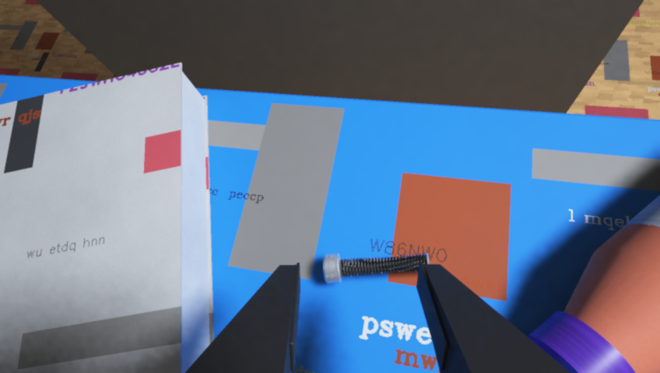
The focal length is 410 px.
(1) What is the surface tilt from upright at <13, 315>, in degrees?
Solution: 90°.
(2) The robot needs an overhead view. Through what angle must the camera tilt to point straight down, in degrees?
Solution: 24°.
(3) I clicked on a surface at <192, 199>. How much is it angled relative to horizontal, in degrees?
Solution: 90°.
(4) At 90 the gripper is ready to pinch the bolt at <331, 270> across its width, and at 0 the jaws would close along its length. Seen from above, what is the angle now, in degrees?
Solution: 2°.
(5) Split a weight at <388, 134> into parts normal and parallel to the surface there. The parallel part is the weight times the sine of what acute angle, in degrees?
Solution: 0°.
